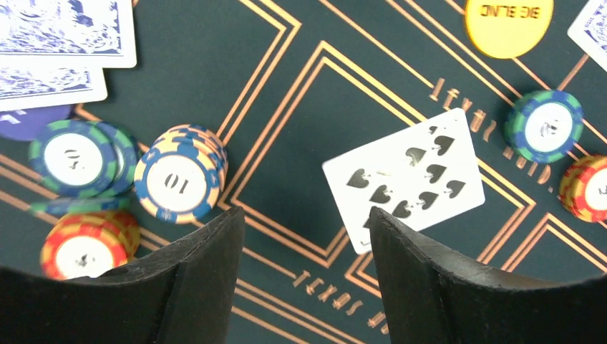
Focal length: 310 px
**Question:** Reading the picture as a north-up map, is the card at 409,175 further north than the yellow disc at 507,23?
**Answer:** No.

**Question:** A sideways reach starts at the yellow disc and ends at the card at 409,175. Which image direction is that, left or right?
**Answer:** Left.

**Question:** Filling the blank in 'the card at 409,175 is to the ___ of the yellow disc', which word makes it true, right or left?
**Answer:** Left.

